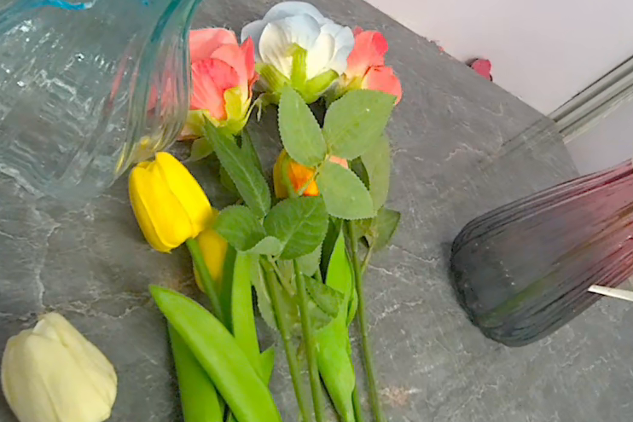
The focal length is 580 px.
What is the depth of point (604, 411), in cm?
54.1
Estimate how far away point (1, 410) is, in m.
0.22
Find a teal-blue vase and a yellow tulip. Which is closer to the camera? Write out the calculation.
Teal-blue vase: at (59, 16), depth: about 21.5 cm
Yellow tulip: at (173, 208), depth: about 27.6 cm
Depths: 21.5 < 27.6
Closer to the camera: teal-blue vase
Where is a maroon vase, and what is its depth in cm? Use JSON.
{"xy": [577, 237], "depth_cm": 42.7}
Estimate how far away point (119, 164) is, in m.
0.25
